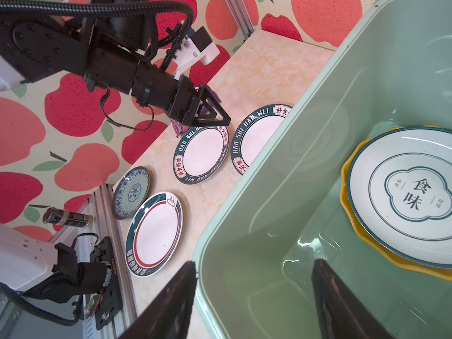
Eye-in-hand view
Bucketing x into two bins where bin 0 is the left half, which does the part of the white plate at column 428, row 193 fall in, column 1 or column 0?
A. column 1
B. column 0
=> A
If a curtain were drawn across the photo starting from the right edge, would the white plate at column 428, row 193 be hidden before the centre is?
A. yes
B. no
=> A
